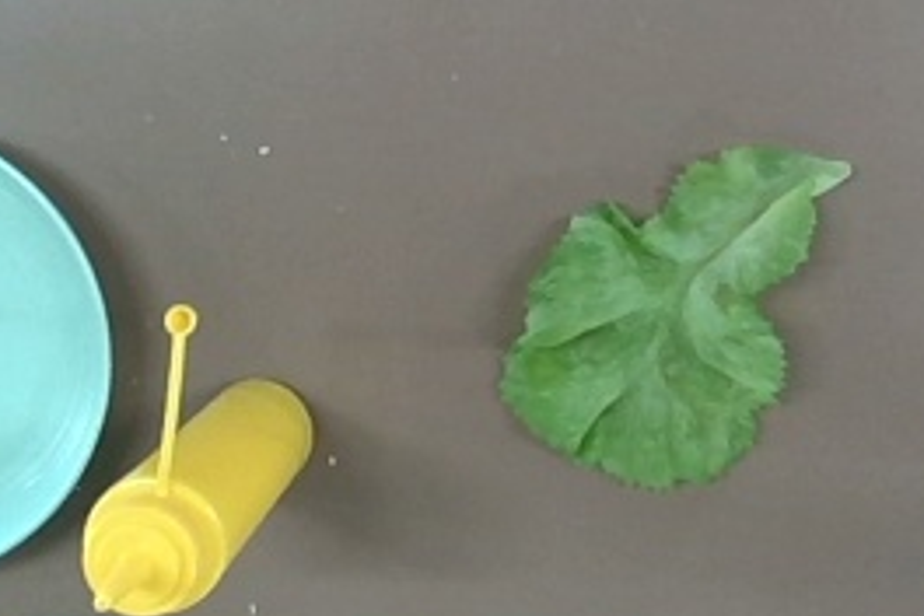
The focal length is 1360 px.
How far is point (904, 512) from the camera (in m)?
0.59
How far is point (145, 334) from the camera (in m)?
0.58
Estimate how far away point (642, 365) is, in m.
0.57
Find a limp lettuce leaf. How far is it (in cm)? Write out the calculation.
Position in the image: (663, 313)
Endpoints: (610, 474), (718, 152)
Size in the image = √((718 − 610)² + (474 − 152)²) = 340 px
Real size ≈ 14.5 cm
Depth = focal length × real size / size in the image = 1360 × 14.5 / 340 = 58.0 cm
